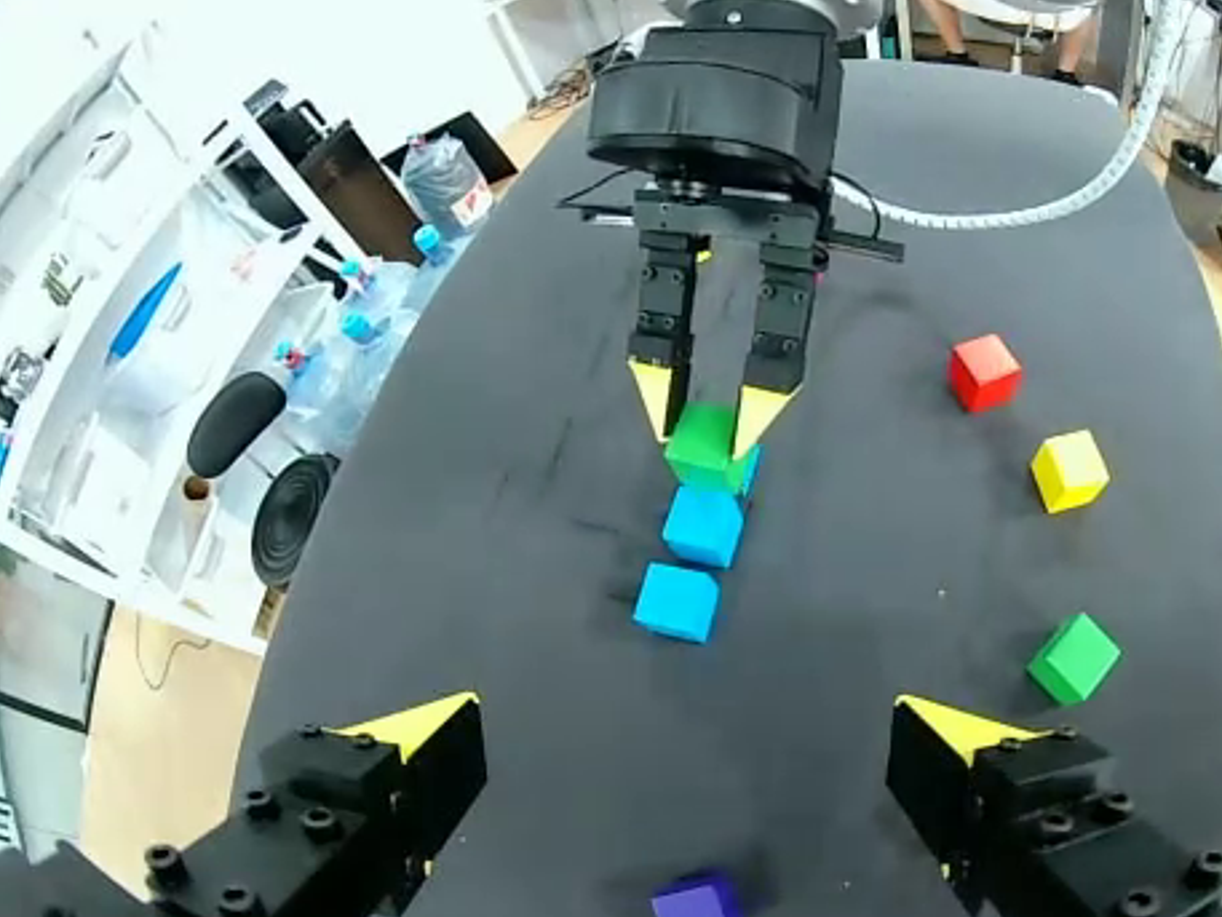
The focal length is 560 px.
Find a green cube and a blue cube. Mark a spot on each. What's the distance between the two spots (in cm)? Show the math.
Green cube: at (1081, 653), depth ≈ 20.1 cm
Blue cube: at (677, 600), depth ≈ 26.6 cm
Offset across the image ≈ 18.4 cm
Depth offset = 26.6 − 20.1 = 6.5 cm
Total distance = √(offset across the image² + depth offset²) = √(18.4² + 6.5²) = 19.5 cm
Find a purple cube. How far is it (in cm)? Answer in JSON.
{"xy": [696, 912], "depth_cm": 19.8}
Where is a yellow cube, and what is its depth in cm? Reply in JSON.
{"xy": [1070, 471], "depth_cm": 23.5}
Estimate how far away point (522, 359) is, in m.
0.41
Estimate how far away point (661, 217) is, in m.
0.20
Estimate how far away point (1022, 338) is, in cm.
30.7
